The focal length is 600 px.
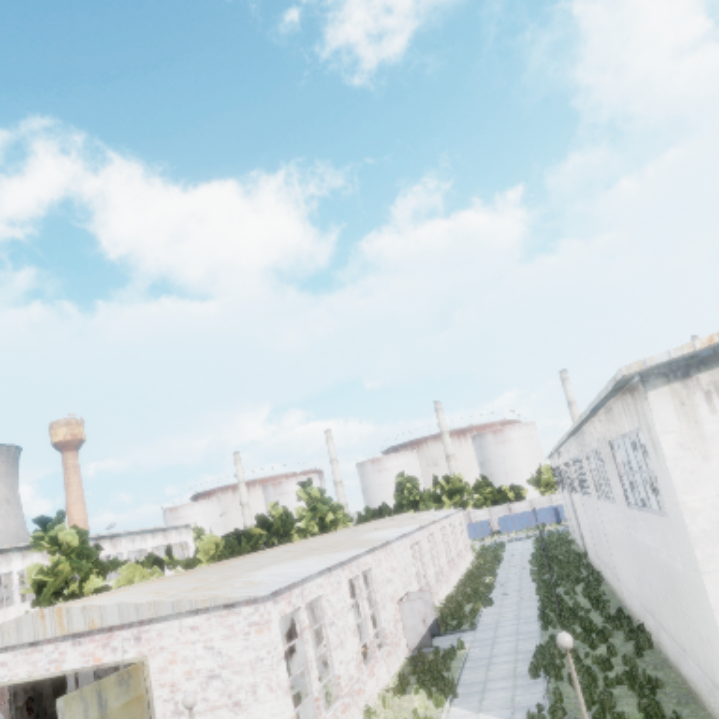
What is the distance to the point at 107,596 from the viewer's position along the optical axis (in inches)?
674

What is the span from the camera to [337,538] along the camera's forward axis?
32517 millimetres

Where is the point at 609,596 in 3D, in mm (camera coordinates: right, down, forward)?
(12398, 11880, 28886)

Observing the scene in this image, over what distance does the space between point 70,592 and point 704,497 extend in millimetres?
29161

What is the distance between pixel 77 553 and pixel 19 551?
2266cm

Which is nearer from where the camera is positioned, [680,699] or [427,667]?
[680,699]

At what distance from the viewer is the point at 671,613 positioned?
15.4 metres

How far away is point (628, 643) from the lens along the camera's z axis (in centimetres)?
2084

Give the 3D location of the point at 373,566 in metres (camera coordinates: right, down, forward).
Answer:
(0.60, 8.84, 24.71)

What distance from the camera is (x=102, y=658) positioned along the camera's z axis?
1549 centimetres

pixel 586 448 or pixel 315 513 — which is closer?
pixel 586 448

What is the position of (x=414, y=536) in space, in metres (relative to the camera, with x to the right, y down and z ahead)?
(3.24, 10.51, 34.35)

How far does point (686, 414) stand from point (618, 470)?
7.08 m

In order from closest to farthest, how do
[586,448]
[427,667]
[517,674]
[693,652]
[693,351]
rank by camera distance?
[693,351]
[693,652]
[517,674]
[427,667]
[586,448]

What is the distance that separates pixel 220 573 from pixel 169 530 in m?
53.4

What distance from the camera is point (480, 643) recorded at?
997 inches

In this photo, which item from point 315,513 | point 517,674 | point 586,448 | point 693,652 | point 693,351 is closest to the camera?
point 693,351

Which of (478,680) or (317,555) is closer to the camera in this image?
(478,680)

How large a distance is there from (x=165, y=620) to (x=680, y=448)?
42.5 feet

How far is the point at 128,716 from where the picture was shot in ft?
46.6

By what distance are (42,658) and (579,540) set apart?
4028 cm

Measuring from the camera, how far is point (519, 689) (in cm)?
1847

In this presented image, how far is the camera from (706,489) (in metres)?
11.5
